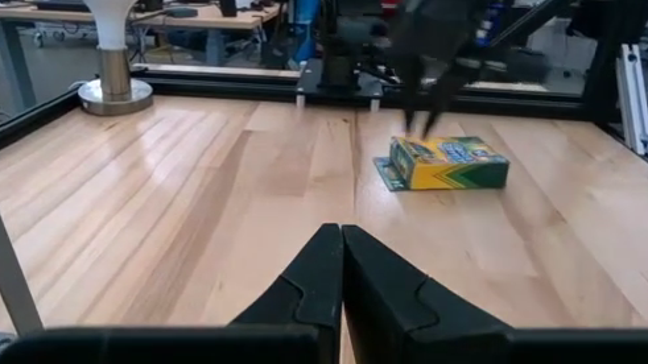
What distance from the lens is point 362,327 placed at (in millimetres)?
84

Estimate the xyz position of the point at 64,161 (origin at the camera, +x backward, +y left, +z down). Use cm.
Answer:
(-43.3, 27.3, -2.1)

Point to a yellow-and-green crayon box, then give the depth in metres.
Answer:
[446, 162], 0.408 metres

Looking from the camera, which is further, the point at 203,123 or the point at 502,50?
the point at 203,123

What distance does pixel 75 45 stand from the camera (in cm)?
352.7

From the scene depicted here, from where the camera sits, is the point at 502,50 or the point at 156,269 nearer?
the point at 156,269

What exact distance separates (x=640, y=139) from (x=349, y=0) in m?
0.394

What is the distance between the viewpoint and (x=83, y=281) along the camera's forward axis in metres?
0.281

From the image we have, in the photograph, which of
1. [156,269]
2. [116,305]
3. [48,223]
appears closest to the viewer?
[116,305]

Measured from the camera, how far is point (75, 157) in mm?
440

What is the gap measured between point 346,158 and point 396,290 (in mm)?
403

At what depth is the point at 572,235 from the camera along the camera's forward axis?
0.361 meters

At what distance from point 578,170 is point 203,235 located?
0.398 metres

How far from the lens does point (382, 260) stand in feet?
0.272

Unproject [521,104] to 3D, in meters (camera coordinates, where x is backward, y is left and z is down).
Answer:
(-0.617, -0.281, -0.110)

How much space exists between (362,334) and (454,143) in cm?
38.9

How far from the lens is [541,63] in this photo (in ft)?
1.116

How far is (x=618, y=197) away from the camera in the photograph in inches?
16.62
